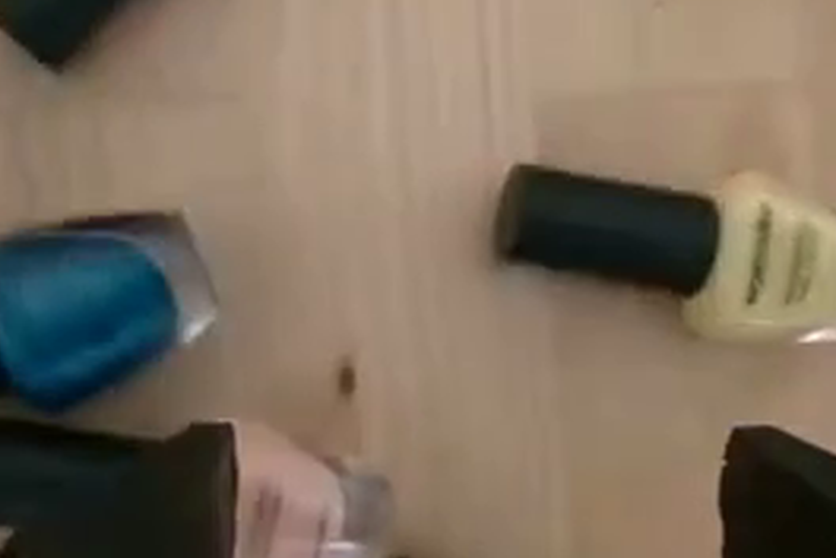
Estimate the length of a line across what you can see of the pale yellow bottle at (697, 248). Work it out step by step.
Actual size ≈ 2.1 cm
Endpoints: (694, 329), (700, 196)
Size in the image = √((700 − 694)² + (329 − 196)²) = 133 px
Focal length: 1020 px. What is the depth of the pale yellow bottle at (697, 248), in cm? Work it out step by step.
Depth = focal length × actual size ÷ size in the image = 1020 × 2.1 ÷ 133 = 16.1 cm
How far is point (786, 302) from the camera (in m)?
0.156
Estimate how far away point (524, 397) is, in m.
0.161
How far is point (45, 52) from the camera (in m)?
0.141
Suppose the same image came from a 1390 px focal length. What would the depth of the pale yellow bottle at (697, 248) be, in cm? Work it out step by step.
Depth = focal length × actual size ÷ size in the image = 1390 × 2.1 ÷ 133 = 21.9 cm
